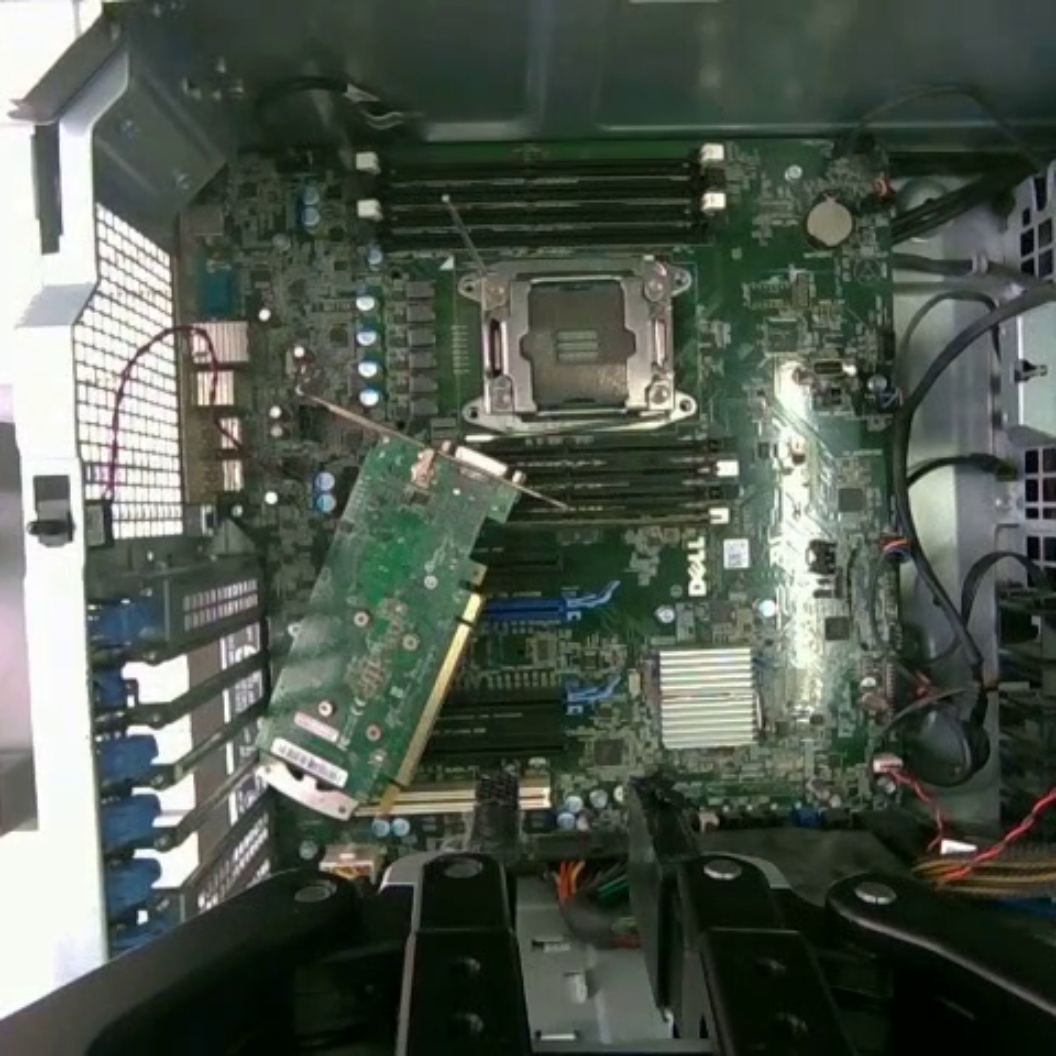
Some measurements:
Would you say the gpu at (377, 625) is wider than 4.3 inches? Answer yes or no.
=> no
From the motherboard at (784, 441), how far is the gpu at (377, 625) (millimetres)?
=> It comes to 196 millimetres.
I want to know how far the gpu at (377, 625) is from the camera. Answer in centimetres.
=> The depth is 35.8 centimetres.
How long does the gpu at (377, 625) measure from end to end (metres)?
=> 0.147 metres.
